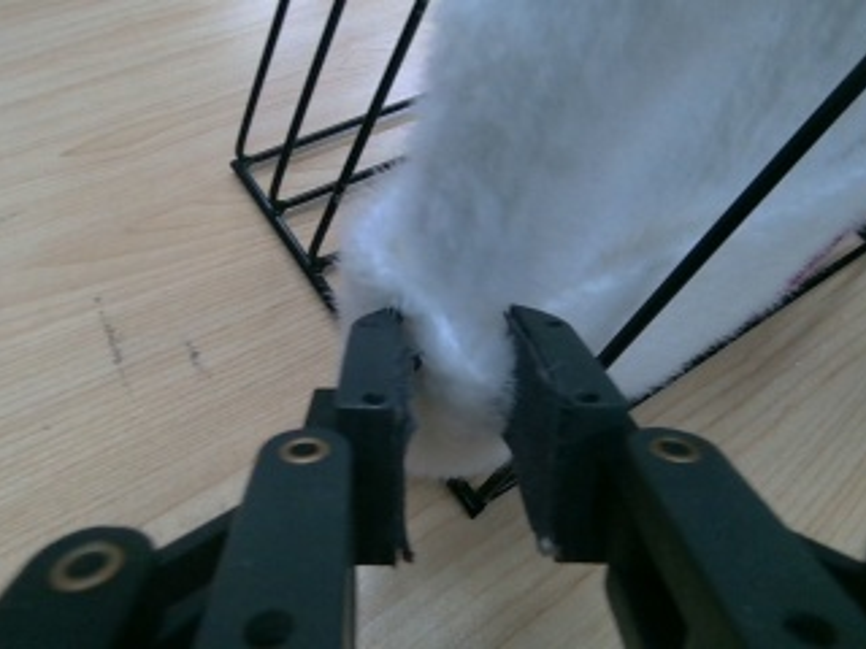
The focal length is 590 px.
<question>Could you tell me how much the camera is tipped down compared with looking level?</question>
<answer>55 degrees.</answer>
